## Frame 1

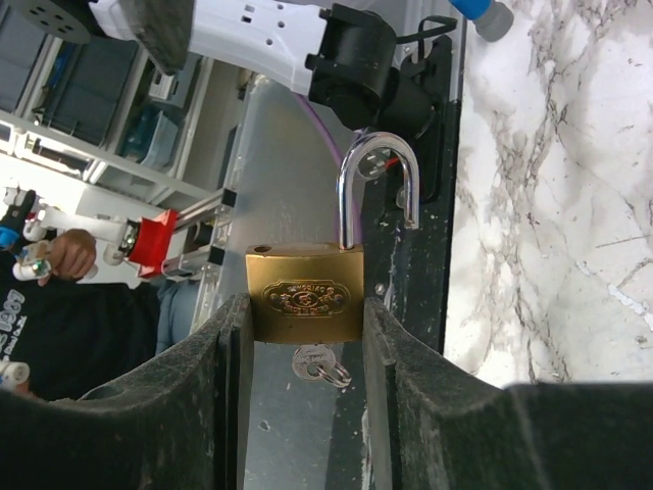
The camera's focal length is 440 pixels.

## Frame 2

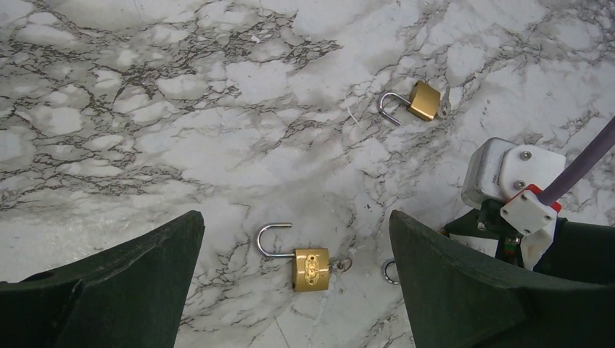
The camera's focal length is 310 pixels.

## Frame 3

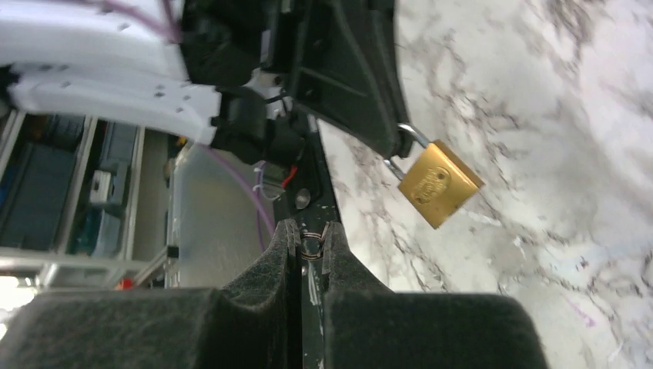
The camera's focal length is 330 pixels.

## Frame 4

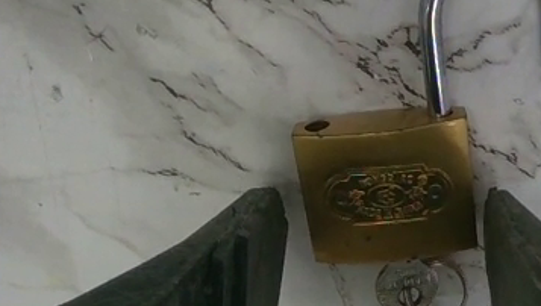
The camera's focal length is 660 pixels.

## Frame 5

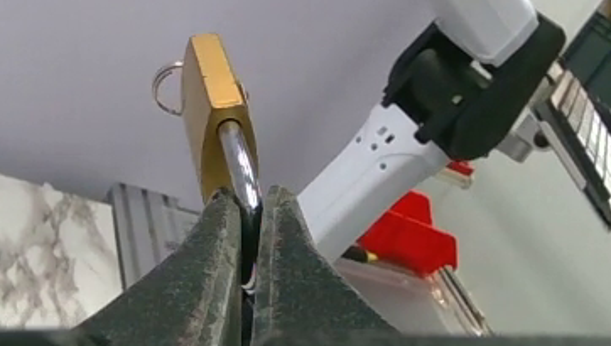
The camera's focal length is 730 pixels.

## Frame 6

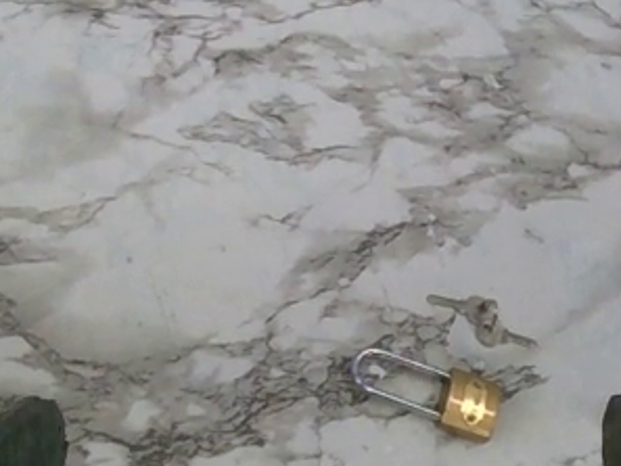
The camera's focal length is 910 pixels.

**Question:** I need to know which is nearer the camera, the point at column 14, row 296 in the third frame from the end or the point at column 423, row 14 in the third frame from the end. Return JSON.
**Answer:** {"result": "point at column 423, row 14 in the third frame from the end"}

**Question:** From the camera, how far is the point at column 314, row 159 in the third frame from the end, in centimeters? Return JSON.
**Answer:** {"result_cm": 14.0}

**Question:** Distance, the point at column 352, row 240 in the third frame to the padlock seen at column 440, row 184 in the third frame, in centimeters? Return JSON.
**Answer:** {"result_cm": 25.2}

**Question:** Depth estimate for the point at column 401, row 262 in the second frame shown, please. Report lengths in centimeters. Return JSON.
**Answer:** {"result_cm": 12.9}

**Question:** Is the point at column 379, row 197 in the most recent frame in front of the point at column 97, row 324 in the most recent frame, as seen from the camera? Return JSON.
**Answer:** {"result": false}

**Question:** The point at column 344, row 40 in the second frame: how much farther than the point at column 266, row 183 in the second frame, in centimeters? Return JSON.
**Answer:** {"result_cm": 5.0}

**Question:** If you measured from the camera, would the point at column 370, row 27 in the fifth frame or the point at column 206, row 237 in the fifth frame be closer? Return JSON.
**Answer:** {"result": "point at column 206, row 237 in the fifth frame"}

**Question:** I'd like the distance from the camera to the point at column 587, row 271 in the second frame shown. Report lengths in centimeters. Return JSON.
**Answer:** {"result_cm": 19.9}

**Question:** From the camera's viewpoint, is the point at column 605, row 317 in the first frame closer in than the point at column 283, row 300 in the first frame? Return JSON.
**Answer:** {"result": false}

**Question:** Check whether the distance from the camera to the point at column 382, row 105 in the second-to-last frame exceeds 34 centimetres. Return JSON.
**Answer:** {"result": true}

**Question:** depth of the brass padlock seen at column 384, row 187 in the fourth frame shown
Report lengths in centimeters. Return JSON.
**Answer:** {"result_cm": 13.8}

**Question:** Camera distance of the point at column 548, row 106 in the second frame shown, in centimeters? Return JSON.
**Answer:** {"result_cm": 43.7}

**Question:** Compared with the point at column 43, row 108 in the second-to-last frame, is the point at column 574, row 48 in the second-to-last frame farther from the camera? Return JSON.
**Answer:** {"result": true}

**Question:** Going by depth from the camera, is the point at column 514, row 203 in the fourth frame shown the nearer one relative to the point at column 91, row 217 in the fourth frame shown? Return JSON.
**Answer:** {"result": true}

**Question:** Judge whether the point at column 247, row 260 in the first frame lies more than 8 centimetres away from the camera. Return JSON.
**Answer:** {"result": true}

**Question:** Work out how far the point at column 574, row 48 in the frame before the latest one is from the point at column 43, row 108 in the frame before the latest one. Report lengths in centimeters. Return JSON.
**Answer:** {"result_cm": 251.7}

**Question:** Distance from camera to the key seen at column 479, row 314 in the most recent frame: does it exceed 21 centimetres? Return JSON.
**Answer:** {"result": true}

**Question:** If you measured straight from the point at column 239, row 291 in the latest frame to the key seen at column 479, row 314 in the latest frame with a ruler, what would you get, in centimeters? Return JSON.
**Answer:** {"result_cm": 12.4}

